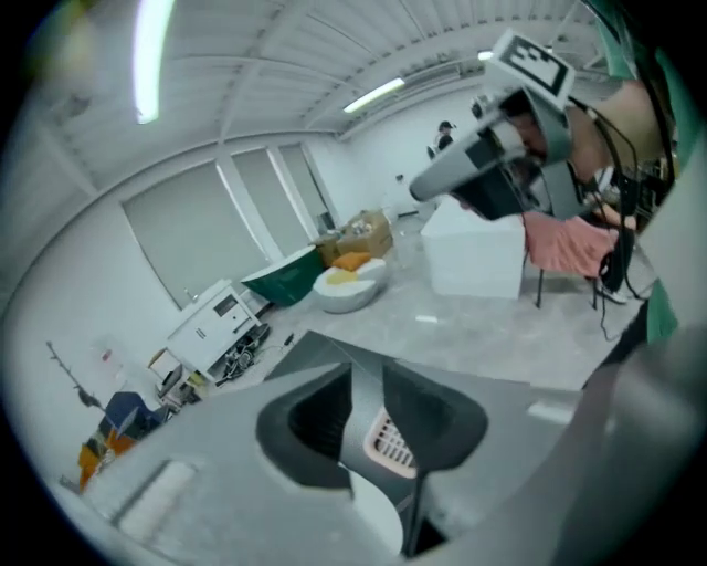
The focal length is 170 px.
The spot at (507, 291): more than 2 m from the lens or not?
No.
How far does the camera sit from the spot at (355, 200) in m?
4.11 m.
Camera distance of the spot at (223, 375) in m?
1.37 m.
